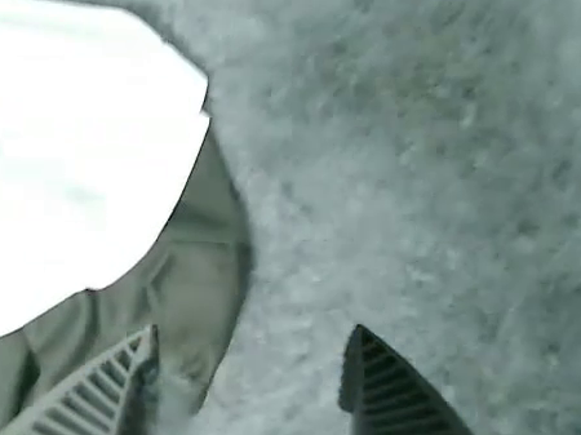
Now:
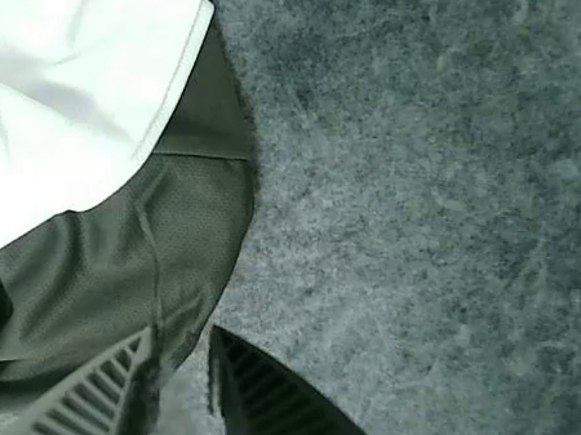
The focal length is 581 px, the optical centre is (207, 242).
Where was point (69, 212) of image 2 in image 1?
[88, 290]
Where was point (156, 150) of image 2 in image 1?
[162, 237]
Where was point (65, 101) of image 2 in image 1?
[87, 198]
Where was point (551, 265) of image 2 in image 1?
[524, 332]
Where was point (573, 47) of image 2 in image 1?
[520, 144]
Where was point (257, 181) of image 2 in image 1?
[252, 260]
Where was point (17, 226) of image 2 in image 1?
[45, 301]
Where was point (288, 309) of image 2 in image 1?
[285, 373]
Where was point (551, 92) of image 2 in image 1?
[505, 181]
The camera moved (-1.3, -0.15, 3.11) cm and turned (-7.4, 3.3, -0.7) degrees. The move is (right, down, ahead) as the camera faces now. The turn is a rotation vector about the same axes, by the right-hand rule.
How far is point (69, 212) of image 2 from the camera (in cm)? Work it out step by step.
Same point in image 1: (88, 290)
Lens distortion: small
With the camera's turn undone = (88, 290) rotated by (7.4, -3.3, 0.7) degrees = (53, 213)
Parallax in x = 53 - 69 = -16 px
Pixels from centre = 53 - 207 = -154 px
Depth = (focal length × move right - pixels from centre × move ahead) / parallax = (581 × (-1.3) - (-154) × 3.11) / (-16) = (-755.3 - (-478.94)) / (-16) = -276.36 / (-16) = 17.3 cm
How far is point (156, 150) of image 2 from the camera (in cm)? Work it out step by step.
Same point in image 1: (162, 237)
Lens distortion: small
With the camera's turn undone = (162, 237) rotated by (7.4, -3.3, 0.7) degrees = (128, 160)
Parallax in x = 128 - 156 = -28 px
Pixels from centre = 128 - 207 = -79 px
Depth = (focal length × move right - pixels from centre × move ahead) / parallax = (581 × (-1.3) - (-79) × 3.11) / (-28) = (-755.3 - (-245.69)) / (-28) = -509.61 / (-28) = 18.2 cm
